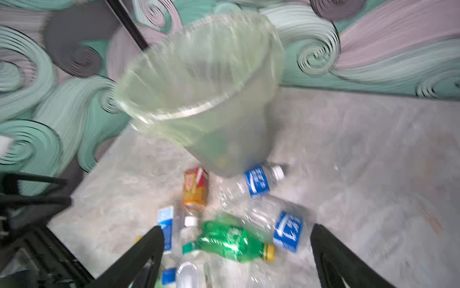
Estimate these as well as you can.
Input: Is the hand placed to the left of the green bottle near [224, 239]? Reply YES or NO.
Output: NO
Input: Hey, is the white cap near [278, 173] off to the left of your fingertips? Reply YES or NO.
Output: NO
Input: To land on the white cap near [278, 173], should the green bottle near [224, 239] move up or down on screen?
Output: up
